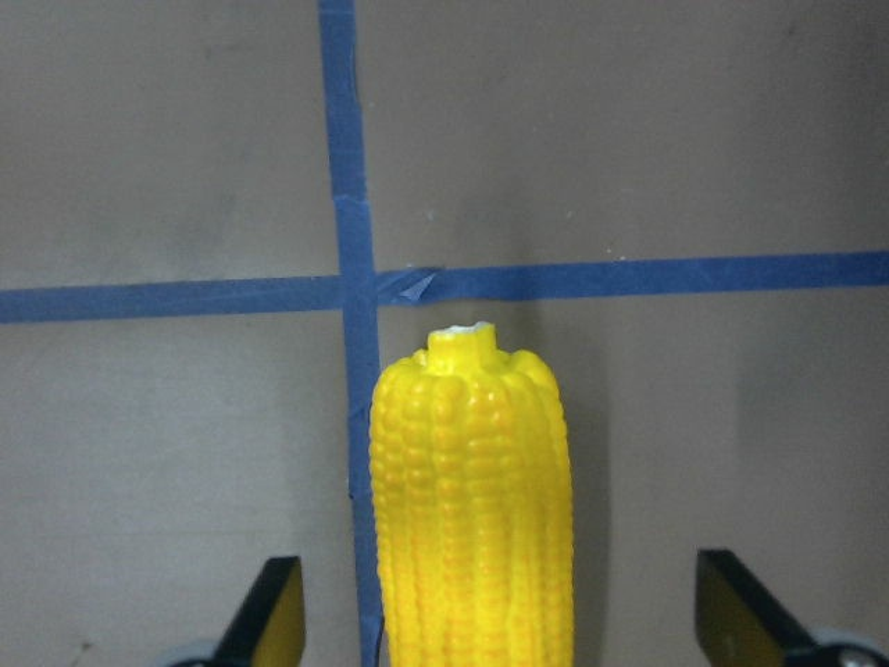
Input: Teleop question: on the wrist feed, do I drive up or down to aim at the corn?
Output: Up
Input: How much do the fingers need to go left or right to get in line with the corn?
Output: Left by 0.7 cm
